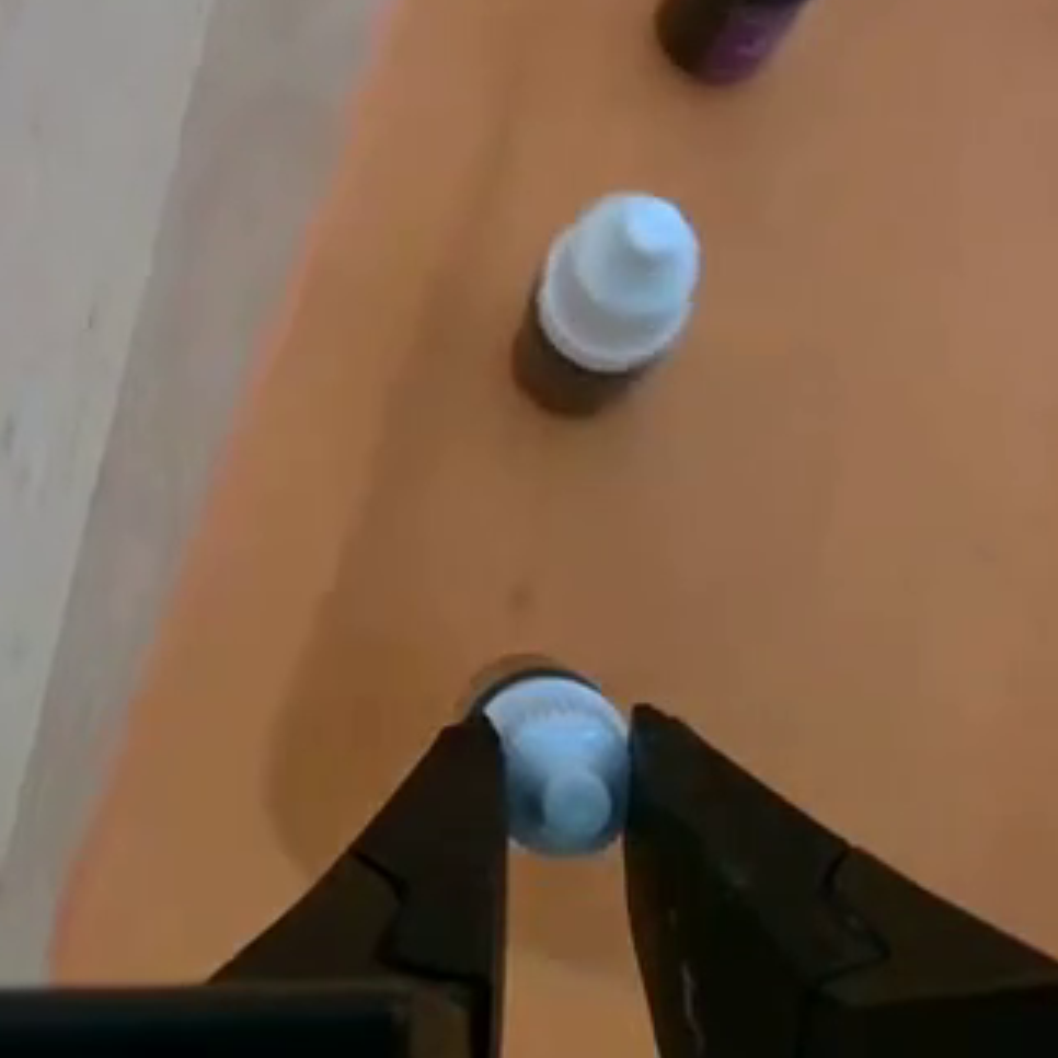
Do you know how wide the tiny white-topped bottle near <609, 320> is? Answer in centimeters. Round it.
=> 2 cm
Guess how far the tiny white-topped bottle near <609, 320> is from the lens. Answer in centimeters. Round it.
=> 14 cm
